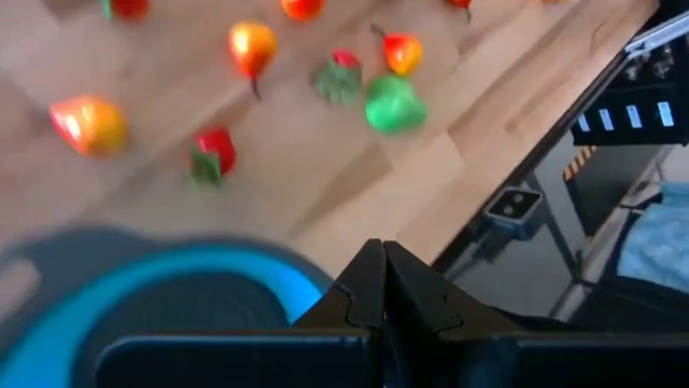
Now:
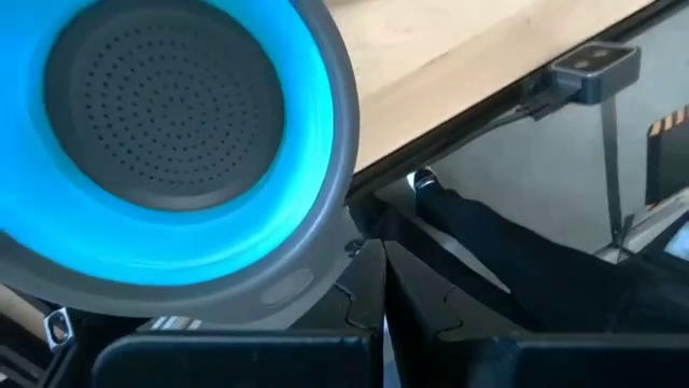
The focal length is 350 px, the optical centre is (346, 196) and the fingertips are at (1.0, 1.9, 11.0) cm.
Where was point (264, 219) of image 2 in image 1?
out of view
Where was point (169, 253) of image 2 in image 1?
out of view
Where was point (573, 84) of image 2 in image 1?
[509, 228]
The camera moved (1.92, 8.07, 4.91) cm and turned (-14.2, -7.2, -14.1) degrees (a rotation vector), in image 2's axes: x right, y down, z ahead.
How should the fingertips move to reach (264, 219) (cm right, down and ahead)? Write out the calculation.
Match in image 1: out of view, so can't triangulate
Depth ≈ 22.5 cm
Right of the camera = (x − centre x) × depth ÷ focal length = (264 − 346) × 22.5 ÷ 350 = -5.3 cm
Down from the camera = (y − centre y) × depth ÷ focal length = (219 − 196) × 22.5 ÷ 350 = 1.5 cm
Offset = (right, down, depth) − fingertips = (-5.3, 1.5, 22.5) − (1.0, 1.9, 11.0) = (-6.3, -0.4, 11.5) cm
Is that point where the fingertips would close? no
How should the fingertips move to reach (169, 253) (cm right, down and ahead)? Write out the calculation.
Match in image 1: out of view, so can't triangulate
Depth ≈ 22.5 cm
Right of the camera = (x − centre x) × depth ÷ focal length = (169 − 346) × 22.5 ÷ 350 = -11.4 cm
Down from the camera = (y − centre y) × depth ÷ focal length = (253 − 196) × 22.5 ÷ 350 = 3.7 cm
Offset = (right, down, depth) − fingertips = (-11.4, 3.7, 22.5) − (1.0, 1.9, 11.0) = (-12.4, 1.8, 11.5) cm
Is that point where the fingertips would close? no
